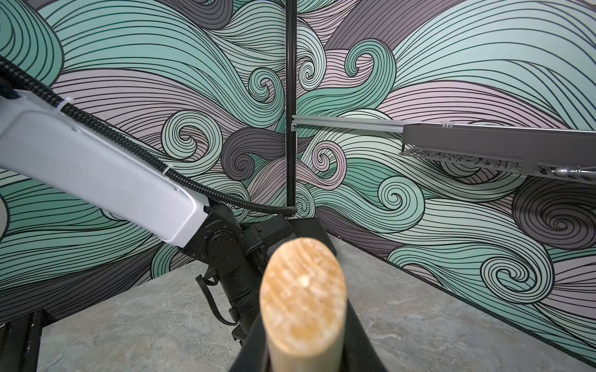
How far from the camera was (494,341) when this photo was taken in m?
0.44

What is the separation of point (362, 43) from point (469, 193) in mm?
479

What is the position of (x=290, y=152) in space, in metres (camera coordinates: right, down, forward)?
(-0.055, -0.126, 0.884)

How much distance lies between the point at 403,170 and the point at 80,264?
85.0 cm

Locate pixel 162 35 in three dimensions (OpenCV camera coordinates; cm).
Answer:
(-34.9, -34.2, 51.4)

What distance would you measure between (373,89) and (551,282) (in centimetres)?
58.1

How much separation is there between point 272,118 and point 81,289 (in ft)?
2.28

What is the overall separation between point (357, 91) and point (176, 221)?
604 millimetres

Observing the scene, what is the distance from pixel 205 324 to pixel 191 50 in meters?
0.64

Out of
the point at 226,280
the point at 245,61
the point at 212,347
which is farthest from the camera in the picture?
the point at 245,61

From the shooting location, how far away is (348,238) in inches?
30.89

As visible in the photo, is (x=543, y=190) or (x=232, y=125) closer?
(x=543, y=190)

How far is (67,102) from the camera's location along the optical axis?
0.612ft

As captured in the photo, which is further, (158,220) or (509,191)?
(509,191)

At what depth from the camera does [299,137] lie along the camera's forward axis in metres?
0.87

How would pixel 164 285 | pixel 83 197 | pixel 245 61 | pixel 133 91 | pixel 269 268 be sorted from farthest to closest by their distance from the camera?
1. pixel 245 61
2. pixel 164 285
3. pixel 133 91
4. pixel 83 197
5. pixel 269 268

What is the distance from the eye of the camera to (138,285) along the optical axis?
1.913 ft

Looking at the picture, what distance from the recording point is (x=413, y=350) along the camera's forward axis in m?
0.42

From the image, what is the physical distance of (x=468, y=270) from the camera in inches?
21.21

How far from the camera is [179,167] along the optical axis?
60.2 centimetres

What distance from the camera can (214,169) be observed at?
0.68m

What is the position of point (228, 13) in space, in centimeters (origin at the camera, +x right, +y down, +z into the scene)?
(-22.0, -46.7, 61.3)

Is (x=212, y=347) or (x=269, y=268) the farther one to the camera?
(x=212, y=347)
